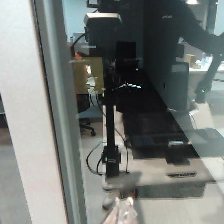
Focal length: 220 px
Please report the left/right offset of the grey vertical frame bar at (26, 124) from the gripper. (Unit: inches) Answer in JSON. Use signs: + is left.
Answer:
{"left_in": 3.7}
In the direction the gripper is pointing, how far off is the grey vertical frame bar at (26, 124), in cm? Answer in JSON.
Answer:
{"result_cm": 10.3}
